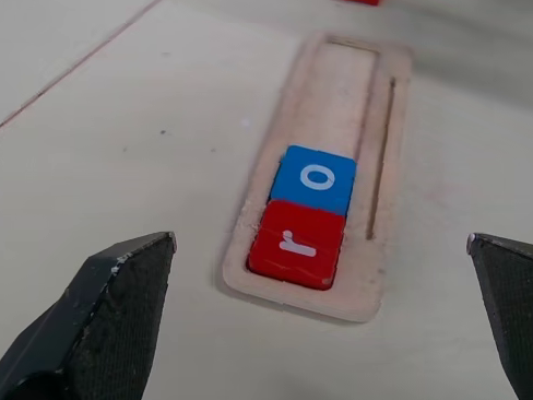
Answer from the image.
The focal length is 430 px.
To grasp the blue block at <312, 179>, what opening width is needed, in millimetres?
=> 29 mm
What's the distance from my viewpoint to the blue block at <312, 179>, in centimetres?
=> 17.0 cm
